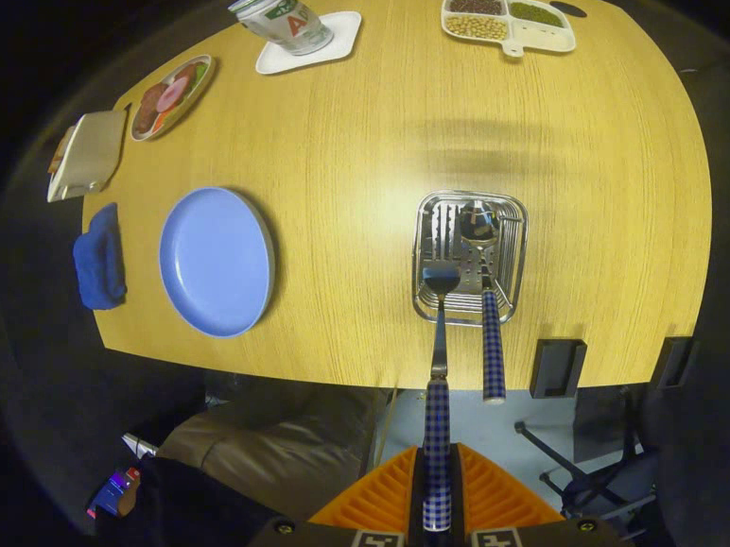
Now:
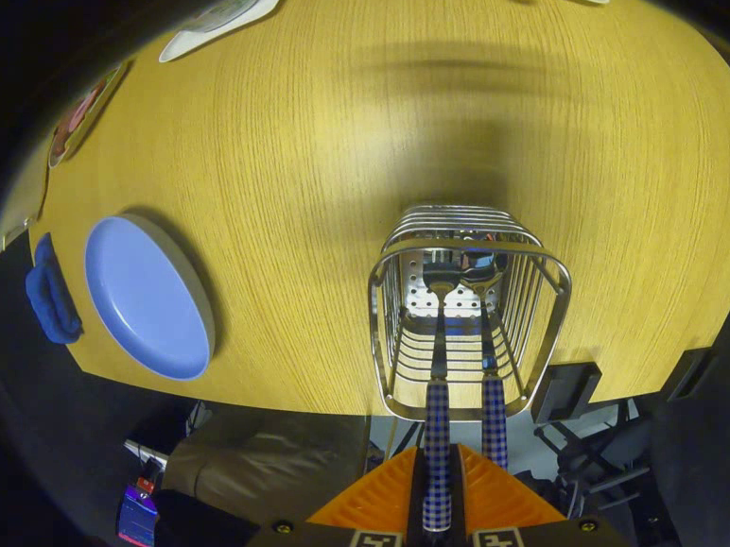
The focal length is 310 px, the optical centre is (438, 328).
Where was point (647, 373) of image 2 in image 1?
[633, 359]
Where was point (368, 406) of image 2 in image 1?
[386, 374]
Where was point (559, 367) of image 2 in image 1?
[549, 342]
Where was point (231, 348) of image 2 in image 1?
[279, 311]
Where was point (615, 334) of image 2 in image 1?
[595, 313]
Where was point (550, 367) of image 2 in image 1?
[542, 343]
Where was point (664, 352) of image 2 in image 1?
[645, 337]
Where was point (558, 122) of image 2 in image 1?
[535, 151]
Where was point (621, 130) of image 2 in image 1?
[579, 154]
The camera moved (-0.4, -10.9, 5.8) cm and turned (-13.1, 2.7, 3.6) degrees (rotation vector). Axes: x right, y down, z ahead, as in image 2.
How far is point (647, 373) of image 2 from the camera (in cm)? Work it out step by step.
In image 1: (633, 359)
Lens distortion: too large to triangulate
Estimated depth ≈ 28.8 cm
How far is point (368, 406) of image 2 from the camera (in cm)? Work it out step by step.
In image 1: (386, 374)
Lens distortion: too large to triangulate
Estimated depth ≈ 30.7 cm
